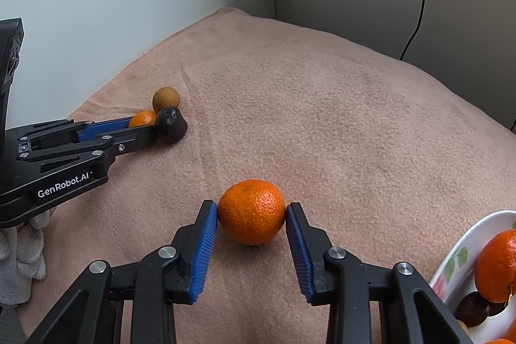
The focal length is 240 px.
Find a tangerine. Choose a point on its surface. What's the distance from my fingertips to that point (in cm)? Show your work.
Where the fingertips would meet: pixel (250, 213), depth ≈ 12.9 cm
Tangerine: pixel (252, 208), depth ≈ 11.3 cm
Forward = object depth − fingertip depth = 11.3 − 12.9 = -1.6 cm
Right of the fingertips ≈ 0.1 cm
Down from the fingertips ≈ -0.7 cm
Total distance = √(forward² + right² + down²) = √((-1.6)² + 0.1² + (-0.7)²) = 1.7 cm
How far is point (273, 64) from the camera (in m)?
0.22
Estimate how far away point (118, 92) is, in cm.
23.0
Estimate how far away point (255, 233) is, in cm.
11.2
